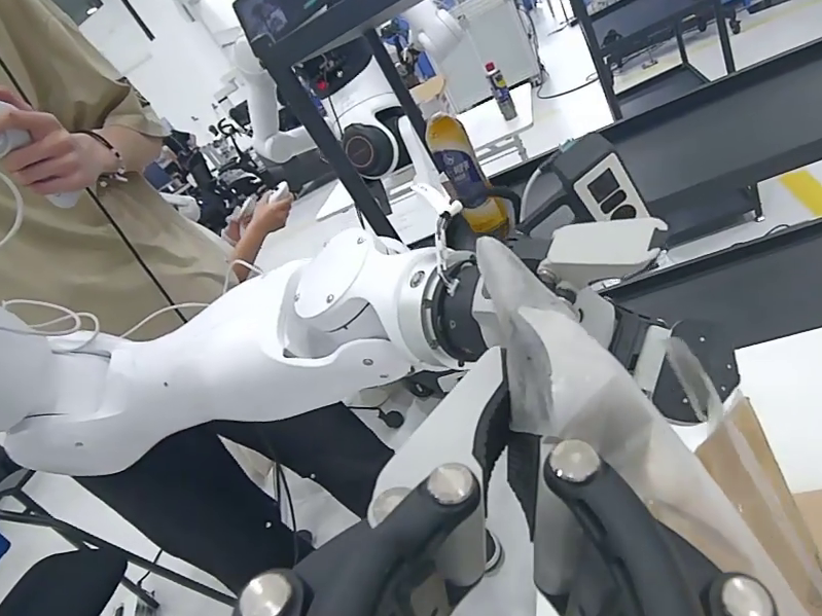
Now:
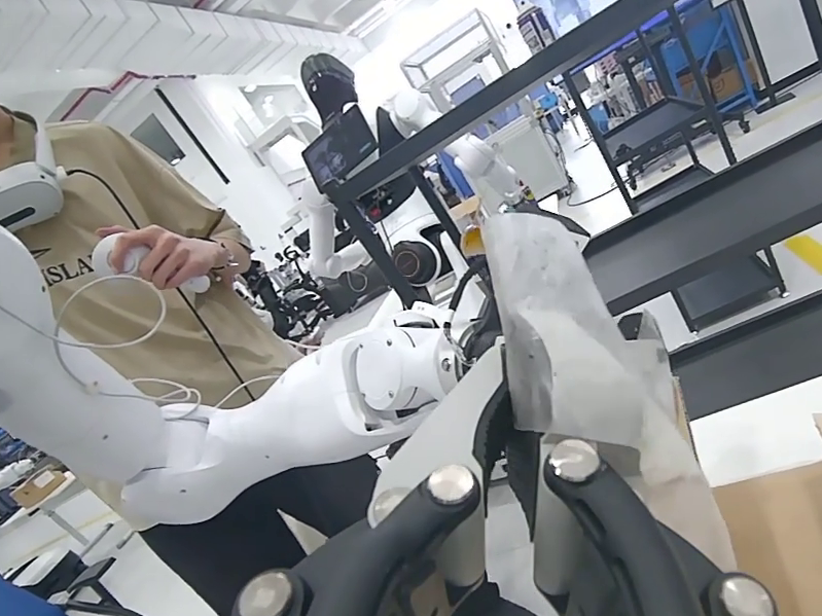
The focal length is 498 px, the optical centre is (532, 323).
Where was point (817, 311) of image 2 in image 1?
[799, 245]
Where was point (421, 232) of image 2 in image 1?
[376, 115]
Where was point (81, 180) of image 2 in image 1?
out of view
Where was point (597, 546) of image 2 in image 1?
on the gripper
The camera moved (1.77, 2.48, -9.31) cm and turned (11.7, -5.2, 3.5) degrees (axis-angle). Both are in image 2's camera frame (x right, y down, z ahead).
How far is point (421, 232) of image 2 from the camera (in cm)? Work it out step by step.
Same point in image 1: (376, 115)
Lens distortion: small
Without the rotation = (376, 115) rotated by (-11.7, 5.2, -3.5) degrees = (424, 237)
Shift in y = 237 - 232 = 5 px, too small to triangulate
Depth by eye ≈ 137.8 cm
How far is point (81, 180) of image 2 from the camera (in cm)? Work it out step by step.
Same point in image 1: out of view, so can't triangulate
Depth by eye ≈ 70.6 cm
